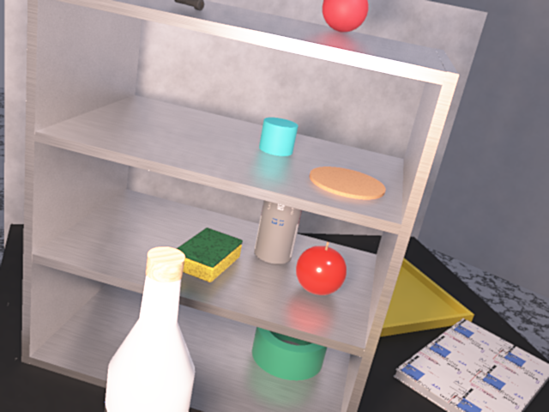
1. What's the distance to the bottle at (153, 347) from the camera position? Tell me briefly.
About 47.6 cm.
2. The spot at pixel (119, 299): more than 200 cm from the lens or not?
No
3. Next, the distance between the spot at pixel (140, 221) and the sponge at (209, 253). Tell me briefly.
Best guess: 15.9 cm.
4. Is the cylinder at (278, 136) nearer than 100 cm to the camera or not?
Yes
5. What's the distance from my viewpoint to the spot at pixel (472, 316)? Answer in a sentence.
It's 105.3 cm away.
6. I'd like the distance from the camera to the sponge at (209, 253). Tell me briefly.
Roughly 71.4 cm.
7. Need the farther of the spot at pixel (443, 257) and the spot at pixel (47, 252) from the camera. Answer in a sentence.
That's the spot at pixel (443, 257).
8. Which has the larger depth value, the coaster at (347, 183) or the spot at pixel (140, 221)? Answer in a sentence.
My answer is the spot at pixel (140, 221).
